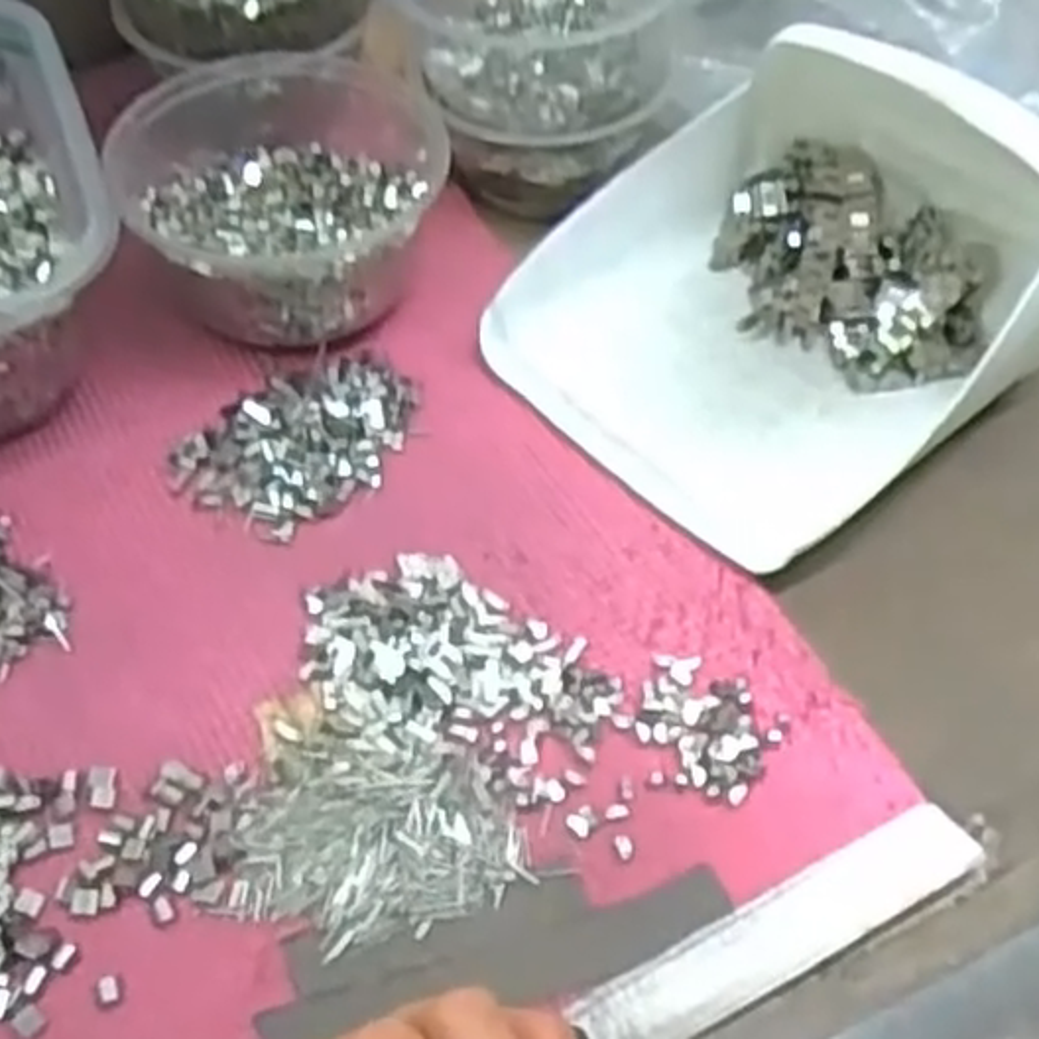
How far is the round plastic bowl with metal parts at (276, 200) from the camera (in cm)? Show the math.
Opposite edges: (103, 168), (449, 168)
Real span ~ 12.7 cm
Span in pixels = 449 - 103 = 346 px
Focal length ~ 1350 px
Depth = focal length * real span / span in pixels = 1350 * 12.7 / 346 = 49.6 cm
